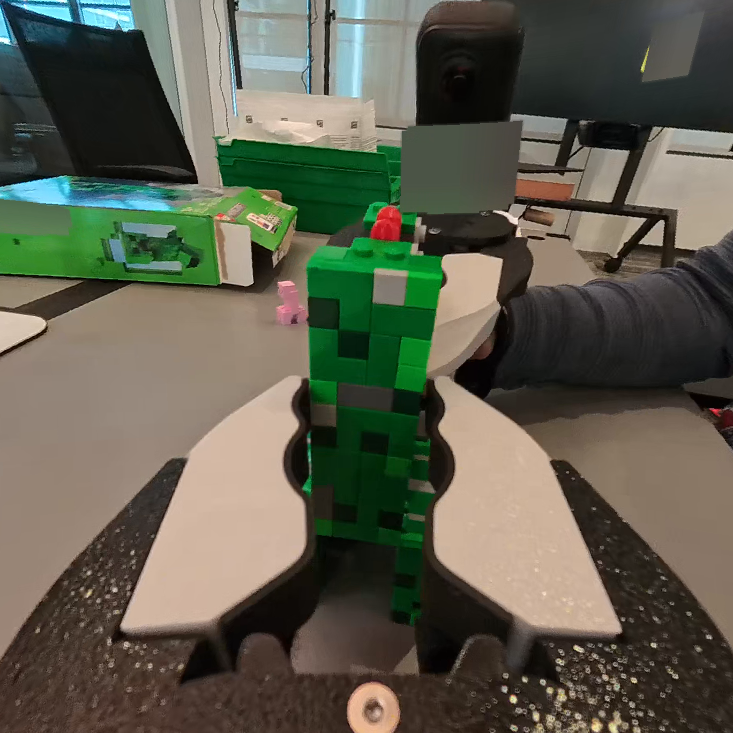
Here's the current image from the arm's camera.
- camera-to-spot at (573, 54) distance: 2.49m
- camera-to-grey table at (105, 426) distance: 0.27m
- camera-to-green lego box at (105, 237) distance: 0.47m
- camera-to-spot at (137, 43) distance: 1.42m
